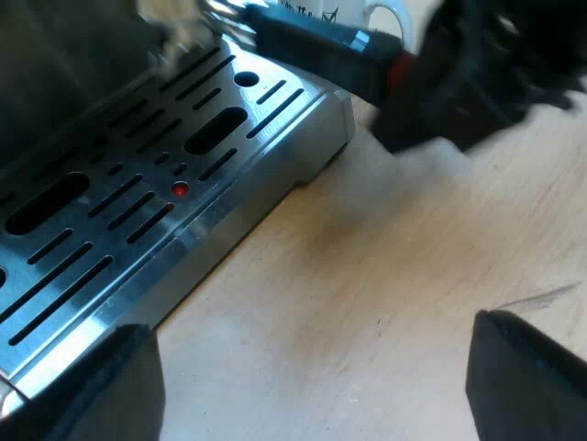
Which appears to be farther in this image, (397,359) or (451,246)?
(451,246)

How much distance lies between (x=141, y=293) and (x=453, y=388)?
0.19 metres

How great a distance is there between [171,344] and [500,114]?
0.24 meters

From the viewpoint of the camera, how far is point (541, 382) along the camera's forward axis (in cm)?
8.9

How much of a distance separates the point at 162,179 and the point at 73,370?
264 millimetres

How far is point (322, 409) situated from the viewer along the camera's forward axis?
0.32 metres

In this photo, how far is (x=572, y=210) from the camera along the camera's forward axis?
43.3 centimetres

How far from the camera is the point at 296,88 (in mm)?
409

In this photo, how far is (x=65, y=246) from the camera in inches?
12.30

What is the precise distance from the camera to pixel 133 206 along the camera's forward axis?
33.4 centimetres

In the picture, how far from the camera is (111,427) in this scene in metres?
0.09

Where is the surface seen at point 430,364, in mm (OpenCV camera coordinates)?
(80, 81, 347)

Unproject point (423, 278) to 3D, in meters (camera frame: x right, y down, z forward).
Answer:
(0.085, 0.031, 0.385)

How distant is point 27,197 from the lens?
33.2cm

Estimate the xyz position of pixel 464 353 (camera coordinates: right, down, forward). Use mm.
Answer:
(103, 75, 353)

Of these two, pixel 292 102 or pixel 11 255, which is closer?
pixel 11 255

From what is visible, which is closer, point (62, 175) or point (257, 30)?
point (257, 30)

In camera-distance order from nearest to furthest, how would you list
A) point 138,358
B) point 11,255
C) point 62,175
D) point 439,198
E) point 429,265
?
point 138,358 → point 11,255 → point 62,175 → point 429,265 → point 439,198

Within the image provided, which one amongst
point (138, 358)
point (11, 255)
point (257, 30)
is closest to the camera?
point (138, 358)

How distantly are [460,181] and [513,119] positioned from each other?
0.862 ft

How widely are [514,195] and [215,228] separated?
0.24 metres

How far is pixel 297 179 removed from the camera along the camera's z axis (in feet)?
1.30

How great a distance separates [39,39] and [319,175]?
8.34 inches
